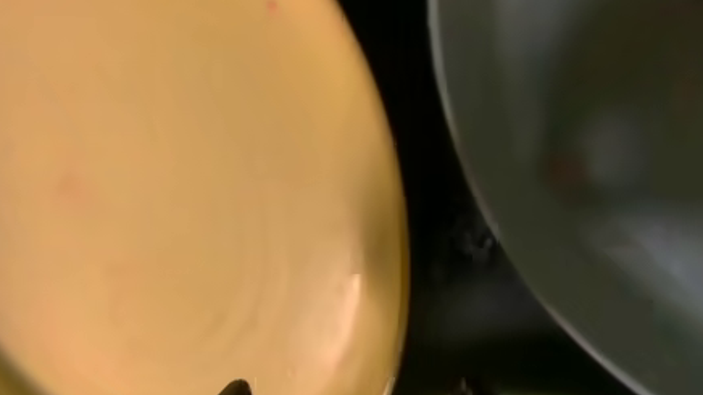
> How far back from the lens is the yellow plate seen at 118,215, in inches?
5.9 in.
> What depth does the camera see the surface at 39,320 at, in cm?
17.3 cm.
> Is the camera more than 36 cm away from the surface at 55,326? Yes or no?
No.
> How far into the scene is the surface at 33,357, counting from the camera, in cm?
17.7 cm.
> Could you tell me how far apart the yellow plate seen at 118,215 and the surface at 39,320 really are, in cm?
5.8 cm.
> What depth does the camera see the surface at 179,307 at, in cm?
15.1 cm.
